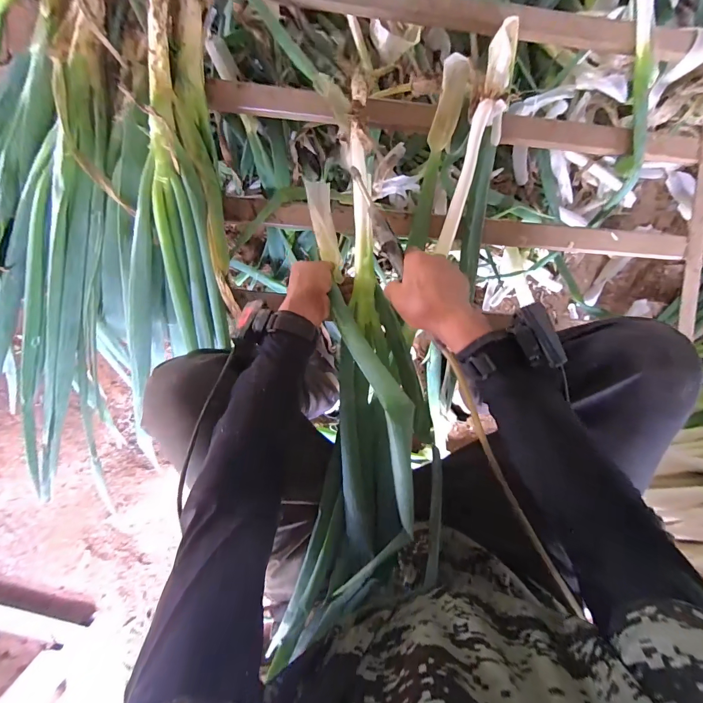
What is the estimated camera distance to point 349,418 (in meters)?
0.460

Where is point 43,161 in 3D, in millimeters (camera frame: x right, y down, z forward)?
(-447, -275, 514)

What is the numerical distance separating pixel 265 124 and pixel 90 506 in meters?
0.999

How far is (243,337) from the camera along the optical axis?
1.383 feet

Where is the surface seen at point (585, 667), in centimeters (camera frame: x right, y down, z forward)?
(17.1, 23.1, 25.9)

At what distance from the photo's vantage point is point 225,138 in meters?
0.780

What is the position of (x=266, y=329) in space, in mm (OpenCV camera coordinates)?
(-102, -26, 426)

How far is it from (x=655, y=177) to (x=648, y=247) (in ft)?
1.407

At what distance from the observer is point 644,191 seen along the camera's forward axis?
911 millimetres

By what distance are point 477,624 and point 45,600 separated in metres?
1.111

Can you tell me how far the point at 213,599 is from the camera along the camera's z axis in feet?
0.811

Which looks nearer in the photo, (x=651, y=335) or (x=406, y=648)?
(x=406, y=648)

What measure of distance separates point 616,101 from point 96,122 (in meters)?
1.053

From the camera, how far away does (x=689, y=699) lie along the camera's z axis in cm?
20.1

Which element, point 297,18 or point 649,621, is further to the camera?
point 297,18

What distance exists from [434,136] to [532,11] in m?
0.266

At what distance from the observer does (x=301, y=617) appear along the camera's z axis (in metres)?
0.407

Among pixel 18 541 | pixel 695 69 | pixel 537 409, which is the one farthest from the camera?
pixel 18 541

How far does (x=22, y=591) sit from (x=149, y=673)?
1.022 m

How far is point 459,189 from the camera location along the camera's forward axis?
587 millimetres

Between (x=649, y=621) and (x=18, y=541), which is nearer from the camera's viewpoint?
(x=649, y=621)

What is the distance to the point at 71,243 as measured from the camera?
21.12 inches

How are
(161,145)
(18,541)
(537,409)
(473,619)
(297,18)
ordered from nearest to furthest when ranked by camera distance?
(473,619), (537,409), (161,145), (297,18), (18,541)
